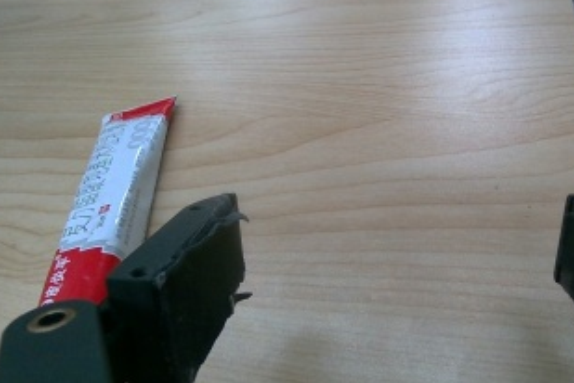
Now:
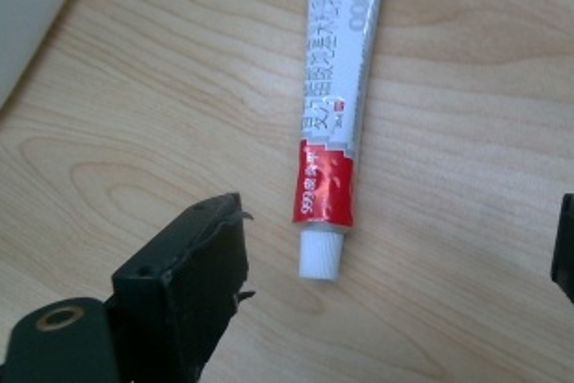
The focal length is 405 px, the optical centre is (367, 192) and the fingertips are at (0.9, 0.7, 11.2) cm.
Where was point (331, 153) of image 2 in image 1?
[86, 252]
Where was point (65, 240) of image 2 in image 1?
out of view
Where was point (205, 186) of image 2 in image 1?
out of view
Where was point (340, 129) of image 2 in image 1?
[101, 228]
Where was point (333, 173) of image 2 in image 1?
[84, 272]
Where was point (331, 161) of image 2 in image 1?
[84, 260]
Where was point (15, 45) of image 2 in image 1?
out of view
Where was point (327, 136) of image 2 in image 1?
[85, 238]
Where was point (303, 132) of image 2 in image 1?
[60, 243]
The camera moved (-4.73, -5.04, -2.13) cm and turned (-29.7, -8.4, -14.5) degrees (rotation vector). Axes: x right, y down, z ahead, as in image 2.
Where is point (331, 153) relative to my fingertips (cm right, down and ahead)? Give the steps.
Same point in image 1: (86, 252)
Lens distortion: small
Corrected for the turn = (86, 252) rotated by (29.7, 8.4, 14.5) degrees = (164, -29)
Parallax in y = -29 - 153 = -182 px
Pixels from centre = -29 - 192 = -221 px
Depth = (focal length · move down - pixels from centre · move ahead) / parallax = (405 · (-5.04) - (-221) · (-2.13)) / (-182) = (-2041.2 - 470.73) / (-182) = -2511.93 / (-182) = 13.8 cm
Right of the camera = (x - centre x) · depth / focal length = (331 - 367) · 13.8 / 405 = -1.2 cm
Down from the camera = (y - centre y) · depth / focal length = (153 - 192) · 13.8 / 405 = -1.3 cm
Offset = (right, down, depth) - fingertips = (-1.2, -1.3, 13.8) - (0.9, 0.7, 11.2) = (-2.1, -2.0, 2.6) cm
Is that point where the fingertips would close? no
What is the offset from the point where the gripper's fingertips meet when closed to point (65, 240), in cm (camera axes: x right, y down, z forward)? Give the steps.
Same point in image 1: out of view, so can't triangulate
Depth ≈ 16.6 cm
Right of the camera = (x - centre x) · depth / focal length = (65 - 367) · 16.6 / 405 = -12.4 cm
Down from the camera = (y - centre y) · depth / focal length = (240 - 192) · 16.6 / 405 = 2.0 cm
Offset = (right, down, depth) - fingertips = (-12.4, 2.0, 16.6) - (0.9, 0.7, 11.2) = (-13.3, 1.3, 5.4) cm
Is that point where the fingertips would close? no
